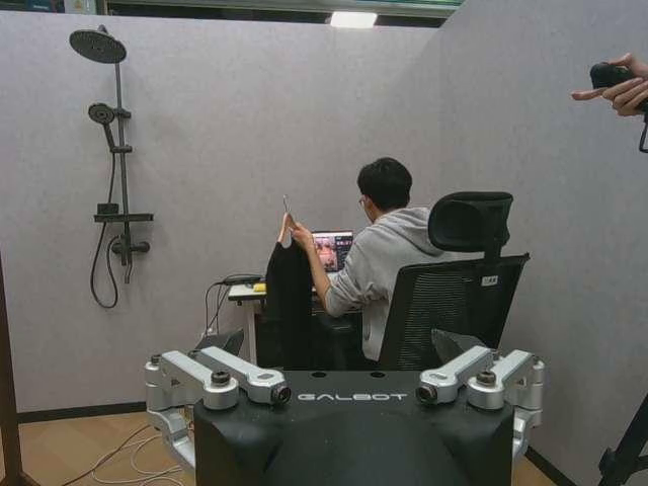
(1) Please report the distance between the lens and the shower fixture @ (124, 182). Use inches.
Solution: I'd estimate 73 in.
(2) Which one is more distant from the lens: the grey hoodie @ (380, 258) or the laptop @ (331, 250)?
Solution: The laptop is more distant.
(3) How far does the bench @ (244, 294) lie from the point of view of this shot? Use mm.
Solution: 1627 mm.
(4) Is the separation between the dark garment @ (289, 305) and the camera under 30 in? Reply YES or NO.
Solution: NO
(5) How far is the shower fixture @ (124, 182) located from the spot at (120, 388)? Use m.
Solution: 1.16 m
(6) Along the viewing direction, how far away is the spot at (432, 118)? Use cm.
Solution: It's 220 cm away.
